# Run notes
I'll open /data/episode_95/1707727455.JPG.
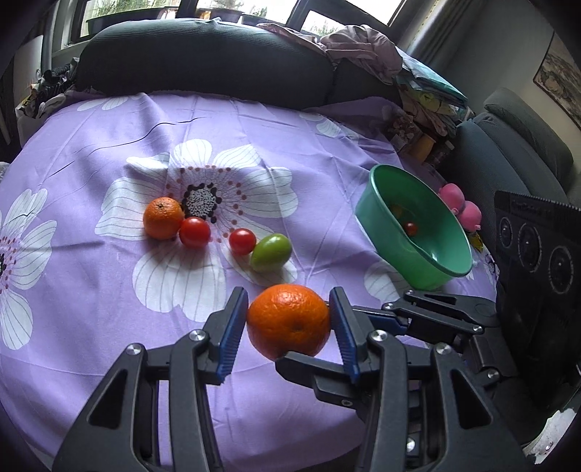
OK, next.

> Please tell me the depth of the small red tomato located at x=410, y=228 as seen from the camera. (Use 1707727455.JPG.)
about 331 mm
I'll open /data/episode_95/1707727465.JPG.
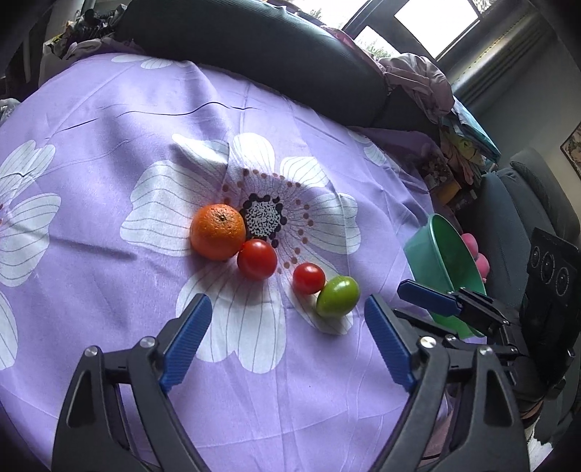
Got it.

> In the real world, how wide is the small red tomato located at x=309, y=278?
about 28 mm
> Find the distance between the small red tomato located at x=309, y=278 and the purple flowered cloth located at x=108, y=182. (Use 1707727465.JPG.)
about 186 mm
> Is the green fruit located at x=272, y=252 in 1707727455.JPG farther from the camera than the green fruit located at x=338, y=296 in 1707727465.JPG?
yes
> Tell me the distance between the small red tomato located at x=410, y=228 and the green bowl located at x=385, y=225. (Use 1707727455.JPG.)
about 140 mm
